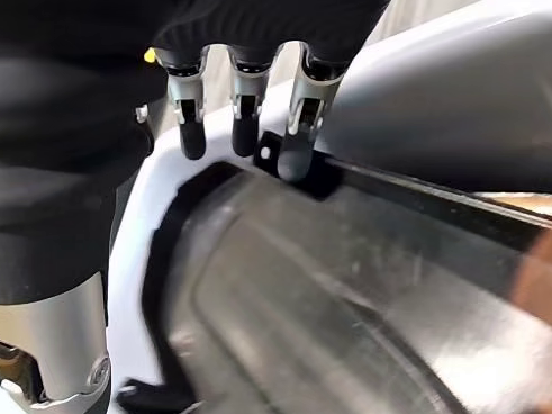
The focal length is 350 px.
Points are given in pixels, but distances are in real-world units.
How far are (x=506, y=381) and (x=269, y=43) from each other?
11.5cm

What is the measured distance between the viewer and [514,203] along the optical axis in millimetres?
126

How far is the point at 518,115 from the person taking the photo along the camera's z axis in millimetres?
128

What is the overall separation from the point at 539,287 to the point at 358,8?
0.095m

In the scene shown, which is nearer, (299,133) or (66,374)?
(66,374)

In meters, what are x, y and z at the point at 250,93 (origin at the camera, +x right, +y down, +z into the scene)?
(-0.011, -0.045, 0.141)

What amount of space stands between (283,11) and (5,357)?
9.2 cm

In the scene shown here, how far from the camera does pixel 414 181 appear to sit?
14.6 centimetres

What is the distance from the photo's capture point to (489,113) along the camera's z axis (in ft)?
0.431

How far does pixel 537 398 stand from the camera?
0.106 metres

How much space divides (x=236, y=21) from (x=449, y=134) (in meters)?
0.100

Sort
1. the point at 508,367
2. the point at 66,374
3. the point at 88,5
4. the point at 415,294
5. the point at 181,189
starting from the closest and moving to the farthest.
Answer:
the point at 88,5, the point at 66,374, the point at 508,367, the point at 415,294, the point at 181,189

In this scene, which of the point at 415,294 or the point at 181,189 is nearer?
the point at 415,294

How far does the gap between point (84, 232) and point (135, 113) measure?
24 mm

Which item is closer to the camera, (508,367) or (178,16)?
(178,16)

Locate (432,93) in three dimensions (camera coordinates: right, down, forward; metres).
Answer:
(0.053, -0.039, 0.133)

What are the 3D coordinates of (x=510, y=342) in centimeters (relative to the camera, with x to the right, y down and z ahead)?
(6.8, 4.0, 11.4)

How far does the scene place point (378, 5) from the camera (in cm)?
8.2

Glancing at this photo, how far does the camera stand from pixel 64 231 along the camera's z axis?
5.7cm

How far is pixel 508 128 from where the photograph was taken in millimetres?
134

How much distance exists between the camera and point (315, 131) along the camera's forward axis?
0.135 metres

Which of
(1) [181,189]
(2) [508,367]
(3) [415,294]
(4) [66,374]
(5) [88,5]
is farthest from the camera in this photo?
(1) [181,189]

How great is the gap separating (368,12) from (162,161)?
0.195 metres
